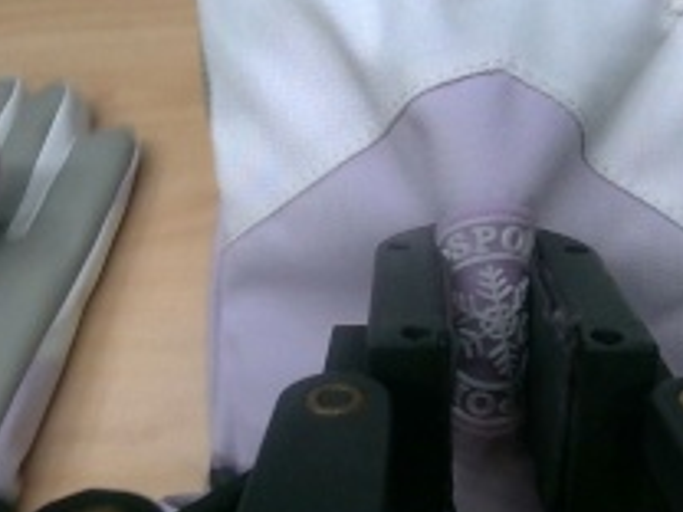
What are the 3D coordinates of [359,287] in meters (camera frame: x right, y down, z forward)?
(0.003, 0.005, 0.119)

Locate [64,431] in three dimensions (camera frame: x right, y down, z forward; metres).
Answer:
(-0.088, 0.056, 0.238)

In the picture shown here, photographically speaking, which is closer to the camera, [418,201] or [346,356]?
[346,356]

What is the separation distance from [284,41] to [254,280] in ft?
0.13

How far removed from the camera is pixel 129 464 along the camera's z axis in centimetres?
22.7

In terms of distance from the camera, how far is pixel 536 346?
3.51 inches

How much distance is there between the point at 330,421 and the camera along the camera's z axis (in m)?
0.07

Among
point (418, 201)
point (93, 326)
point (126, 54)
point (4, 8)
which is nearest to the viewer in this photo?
point (418, 201)

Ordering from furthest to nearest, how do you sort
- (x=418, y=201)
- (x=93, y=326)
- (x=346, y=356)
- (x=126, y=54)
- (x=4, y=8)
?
(x=4, y=8) → (x=126, y=54) → (x=93, y=326) → (x=418, y=201) → (x=346, y=356)

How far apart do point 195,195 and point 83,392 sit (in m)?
0.08

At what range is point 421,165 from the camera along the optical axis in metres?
0.11

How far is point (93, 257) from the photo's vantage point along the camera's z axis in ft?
0.84

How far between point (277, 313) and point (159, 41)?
258 millimetres

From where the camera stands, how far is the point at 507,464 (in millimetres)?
93

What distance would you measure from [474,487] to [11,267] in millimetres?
201

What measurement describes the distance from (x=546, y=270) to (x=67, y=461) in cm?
18.9

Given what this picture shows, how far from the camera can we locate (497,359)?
0.305 ft

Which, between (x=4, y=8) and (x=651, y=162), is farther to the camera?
(x=4, y=8)

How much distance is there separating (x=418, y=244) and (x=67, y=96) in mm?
241

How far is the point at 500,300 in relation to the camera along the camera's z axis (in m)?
0.09

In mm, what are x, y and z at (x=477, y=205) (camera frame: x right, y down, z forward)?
(20, -7, 100)

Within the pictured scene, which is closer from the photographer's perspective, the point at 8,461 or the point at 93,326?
the point at 8,461

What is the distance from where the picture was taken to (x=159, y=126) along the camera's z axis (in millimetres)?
311
